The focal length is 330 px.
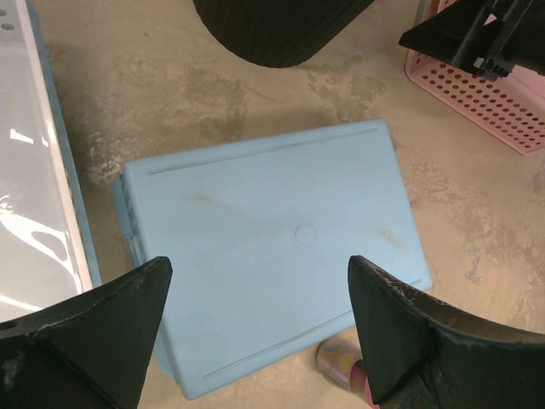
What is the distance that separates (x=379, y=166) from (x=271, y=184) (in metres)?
0.12

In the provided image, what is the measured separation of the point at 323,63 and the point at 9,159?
1.188ft

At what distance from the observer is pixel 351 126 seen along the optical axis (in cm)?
33.9

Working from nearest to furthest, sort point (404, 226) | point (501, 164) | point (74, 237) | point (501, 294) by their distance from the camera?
point (74, 237) → point (404, 226) → point (501, 294) → point (501, 164)

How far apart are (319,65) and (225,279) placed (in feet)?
1.02

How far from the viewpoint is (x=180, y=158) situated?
267 millimetres

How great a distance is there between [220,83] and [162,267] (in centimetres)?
29.4

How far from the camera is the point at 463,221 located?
0.50 metres

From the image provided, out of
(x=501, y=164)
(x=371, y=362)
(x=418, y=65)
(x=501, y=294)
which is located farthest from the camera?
(x=501, y=164)

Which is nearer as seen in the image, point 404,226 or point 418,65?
point 404,226

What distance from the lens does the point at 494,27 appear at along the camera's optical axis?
330 millimetres

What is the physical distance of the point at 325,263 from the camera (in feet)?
1.00

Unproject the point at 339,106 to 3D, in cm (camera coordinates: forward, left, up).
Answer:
(43.8, -8.3, 13.3)

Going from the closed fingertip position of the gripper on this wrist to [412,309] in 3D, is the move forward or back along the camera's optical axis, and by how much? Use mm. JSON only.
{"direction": "back", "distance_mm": 62}

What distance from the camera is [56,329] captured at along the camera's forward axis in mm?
70

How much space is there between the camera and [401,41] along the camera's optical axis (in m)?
0.37

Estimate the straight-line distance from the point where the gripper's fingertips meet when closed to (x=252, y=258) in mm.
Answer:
133

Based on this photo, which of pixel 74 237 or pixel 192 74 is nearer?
pixel 74 237

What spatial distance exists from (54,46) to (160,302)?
0.32m

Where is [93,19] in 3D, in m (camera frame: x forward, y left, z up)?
(0.335, 0.188, 0.192)

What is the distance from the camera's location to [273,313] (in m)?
0.28

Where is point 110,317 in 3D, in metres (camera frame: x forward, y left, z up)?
(0.092, 0.047, -0.031)

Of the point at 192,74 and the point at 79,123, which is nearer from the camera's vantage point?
the point at 79,123

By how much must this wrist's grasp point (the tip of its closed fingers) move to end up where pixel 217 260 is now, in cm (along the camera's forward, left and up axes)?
(12.0, 4.0, -1.8)

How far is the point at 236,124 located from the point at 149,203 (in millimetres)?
163

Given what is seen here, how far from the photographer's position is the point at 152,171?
25.7 centimetres

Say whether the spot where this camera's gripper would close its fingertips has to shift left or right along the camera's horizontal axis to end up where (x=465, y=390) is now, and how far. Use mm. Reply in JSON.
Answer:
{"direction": "right", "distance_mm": 43}
